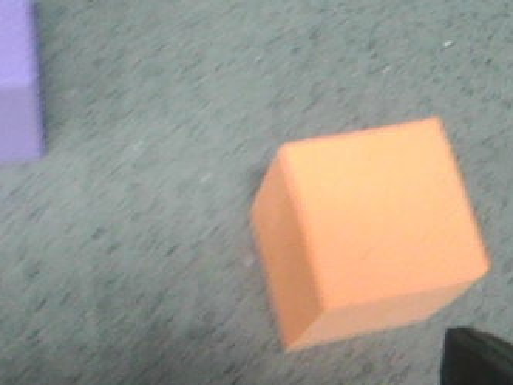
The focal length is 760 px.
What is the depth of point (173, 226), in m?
0.315
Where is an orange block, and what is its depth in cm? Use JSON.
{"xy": [363, 220], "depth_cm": 25.5}
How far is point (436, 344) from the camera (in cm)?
30.4
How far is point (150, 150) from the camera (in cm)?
32.7
